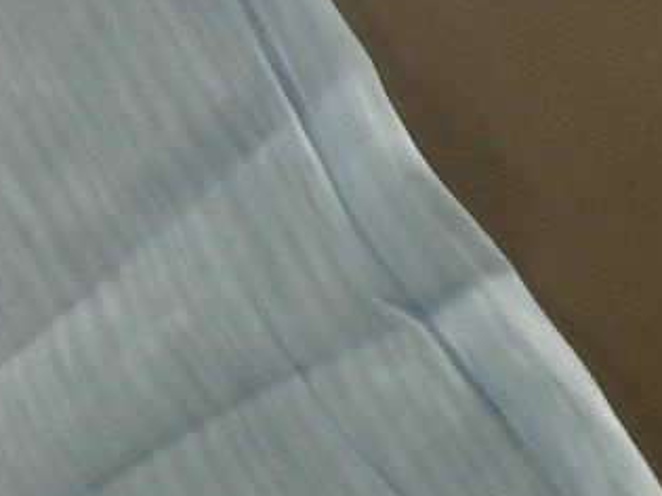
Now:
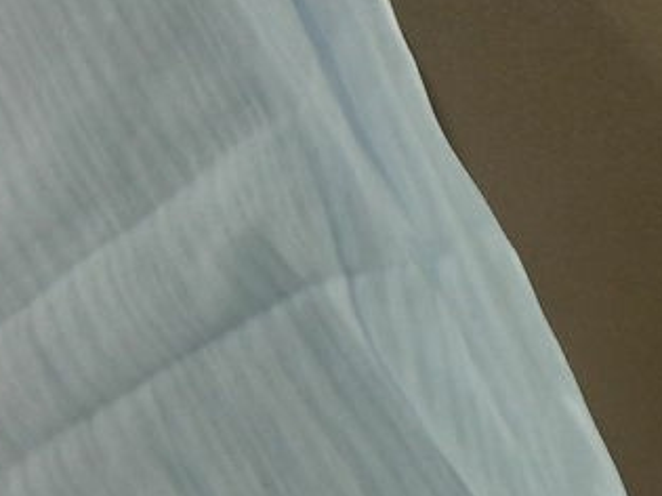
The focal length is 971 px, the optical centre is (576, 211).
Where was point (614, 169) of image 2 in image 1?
[569, 288]
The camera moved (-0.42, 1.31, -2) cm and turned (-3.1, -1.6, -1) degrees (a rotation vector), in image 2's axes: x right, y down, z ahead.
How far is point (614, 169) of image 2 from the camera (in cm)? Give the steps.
In image 1: (569, 288)
Lens distortion: small
Corrected for the turn = (569, 288) rotated by (3.1, 1.6, 1) degrees = (595, 235)
Shift in y = 235 - 169 = 66 px
Pixels from centre = 235 - 211 = 24 px
Depth = (focal length × move down - pixels from centre × move ahead) / shift = (971 × 1.31 - 24 × (-2)) / 66 = (1272.01 - (-48)) / 66 = 1320.01 / 66 = 20.0 cm
